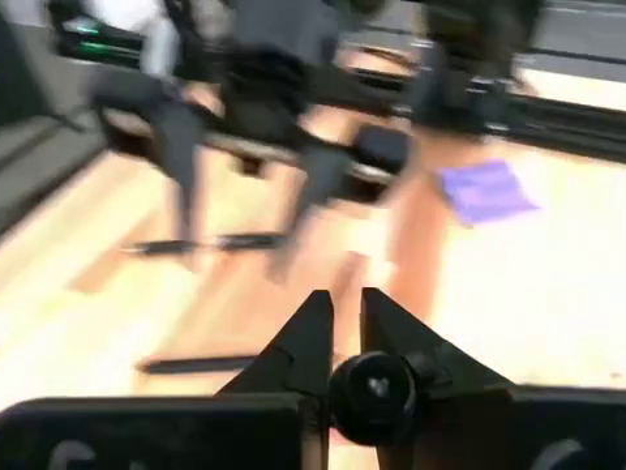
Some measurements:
- is the spot at [7, 35] more distant from the lens than the dark pen seen at [364, 389]
Yes or no?
- yes
- what is distance between the dark pen seen at [364, 389] and the spot at [398, 149]
- ~19.4 cm
- What's the distance from my viewpoint to the spot at [270, 370]?
- ~6.5 cm
- Which is closer to the camera if you compare the spot at [579, 21] and the spot at [71, 214]?
- the spot at [71, 214]
- Could you estimate how far the spot at [81, 235] is from the camera?
- ~40.4 cm
- Guess how far the spot at [398, 149] is from the lens.
- ~24.0 cm
